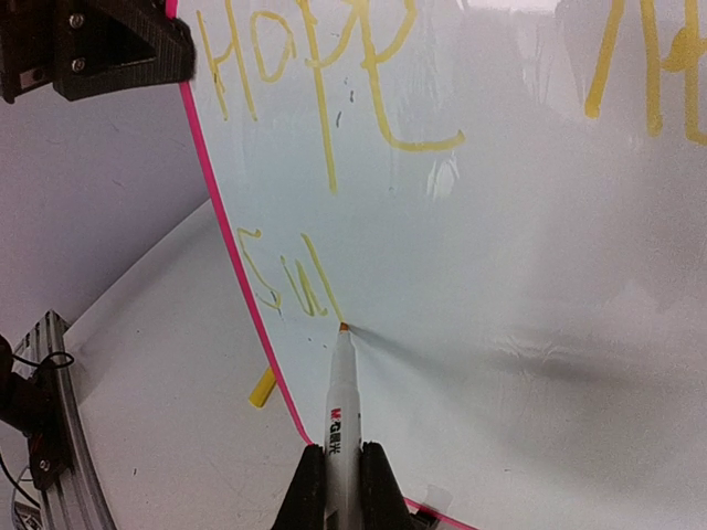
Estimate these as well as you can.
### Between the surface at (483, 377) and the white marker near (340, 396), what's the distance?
4.8 centimetres

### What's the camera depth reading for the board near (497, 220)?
9.0 centimetres

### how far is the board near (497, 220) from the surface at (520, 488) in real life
12.6 centimetres

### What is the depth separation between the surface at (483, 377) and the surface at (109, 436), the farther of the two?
20.7 centimetres

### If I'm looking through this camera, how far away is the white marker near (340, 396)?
11.5 centimetres

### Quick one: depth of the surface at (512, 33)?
6.4 centimetres

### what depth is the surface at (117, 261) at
54.0 centimetres

